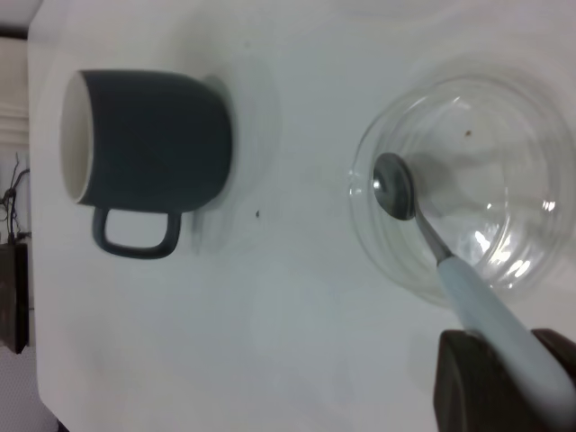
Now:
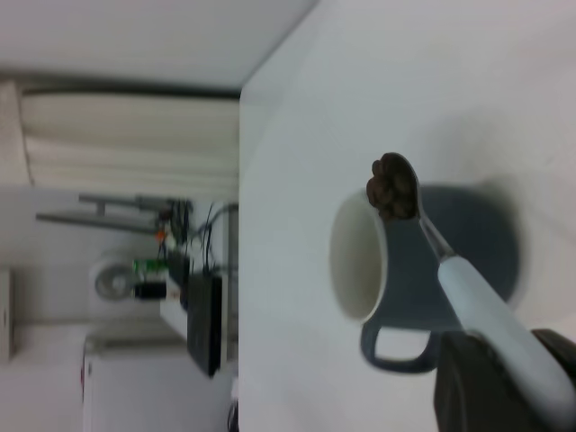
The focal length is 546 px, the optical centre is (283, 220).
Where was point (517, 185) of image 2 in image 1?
[230, 75]
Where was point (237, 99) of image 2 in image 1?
[24, 37]
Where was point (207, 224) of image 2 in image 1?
[11, 191]
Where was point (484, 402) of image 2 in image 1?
on the gripper
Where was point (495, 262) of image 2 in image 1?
[209, 142]
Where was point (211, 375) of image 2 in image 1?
[18, 351]
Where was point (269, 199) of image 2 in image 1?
[55, 140]
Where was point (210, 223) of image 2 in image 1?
[13, 189]
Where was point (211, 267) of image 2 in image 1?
[16, 235]
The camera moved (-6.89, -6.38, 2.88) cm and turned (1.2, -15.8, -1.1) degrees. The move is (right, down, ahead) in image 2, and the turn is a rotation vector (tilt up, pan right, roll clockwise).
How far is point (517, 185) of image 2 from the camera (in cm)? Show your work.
Same point in image 1: (230, 75)
Lens distortion: small
With the camera's turn undone = (230, 75) rotated by (-1.2, 15.8, 1.1) degrees = (384, 86)
Disparity in x = 384 − 517 = -133 px
Pixels from centre = 384 − 283 = 101 px
Depth = (focal length × move right − pixels from centre × move ahead) / disparity = (546 × (-6.89) − 101 × 2.88) / (-133) = (-3761.94 − 290.88) / (-133) = -4052.82 / (-133) = 30.5 cm
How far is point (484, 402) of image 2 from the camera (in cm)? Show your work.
Same point in image 1: it moves with the camera, so can't triangulate
Depth ≈ 9.4 cm
